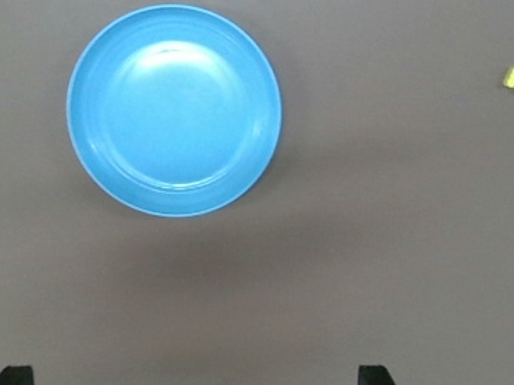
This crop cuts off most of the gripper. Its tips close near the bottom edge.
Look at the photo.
fingertip move to the blue plate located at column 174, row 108 = 5 cm left, 9 cm up, 37 cm forward.
